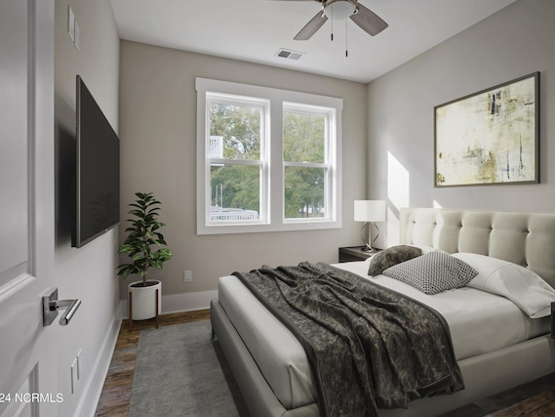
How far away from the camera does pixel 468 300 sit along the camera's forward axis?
2.09 metres

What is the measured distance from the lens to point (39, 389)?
2.57ft

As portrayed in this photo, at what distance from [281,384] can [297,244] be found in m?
2.82

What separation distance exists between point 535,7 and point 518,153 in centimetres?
116

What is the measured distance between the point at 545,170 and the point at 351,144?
242 cm

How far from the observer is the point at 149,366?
8.09 feet

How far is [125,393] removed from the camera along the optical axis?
7.04ft

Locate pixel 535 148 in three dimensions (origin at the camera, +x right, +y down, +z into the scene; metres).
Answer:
(2.08, -0.48, 2.52)

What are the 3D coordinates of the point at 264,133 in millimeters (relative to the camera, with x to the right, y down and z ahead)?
(-159, -964, 4128)

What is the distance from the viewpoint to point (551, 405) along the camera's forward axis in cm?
192

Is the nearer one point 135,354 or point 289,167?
point 135,354

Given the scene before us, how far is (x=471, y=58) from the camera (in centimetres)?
305

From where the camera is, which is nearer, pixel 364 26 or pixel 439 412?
pixel 439 412

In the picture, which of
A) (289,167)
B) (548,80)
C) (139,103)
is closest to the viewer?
(548,80)

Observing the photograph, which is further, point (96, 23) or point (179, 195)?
point (179, 195)

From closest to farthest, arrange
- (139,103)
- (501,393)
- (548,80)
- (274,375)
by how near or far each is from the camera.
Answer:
1. (274,375)
2. (501,393)
3. (548,80)
4. (139,103)

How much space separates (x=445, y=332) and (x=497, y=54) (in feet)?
8.37

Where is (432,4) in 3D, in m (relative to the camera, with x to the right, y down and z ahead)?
(1.35, -1.77, 2.75)

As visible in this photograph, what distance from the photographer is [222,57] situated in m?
3.85

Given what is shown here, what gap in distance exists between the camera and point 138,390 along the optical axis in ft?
7.11

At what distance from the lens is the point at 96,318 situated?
7.39ft

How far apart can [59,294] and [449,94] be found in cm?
367

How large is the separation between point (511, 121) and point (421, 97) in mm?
1131
